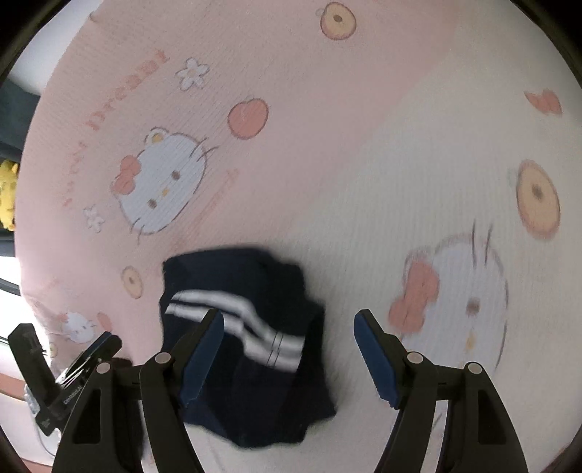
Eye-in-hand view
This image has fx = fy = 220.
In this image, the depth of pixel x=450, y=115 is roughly 14 centimeters.
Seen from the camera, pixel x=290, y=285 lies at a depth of 19 centimeters.
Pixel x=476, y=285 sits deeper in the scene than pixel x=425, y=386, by 6 centimeters.
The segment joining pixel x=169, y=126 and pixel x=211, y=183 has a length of 13 centimeters.
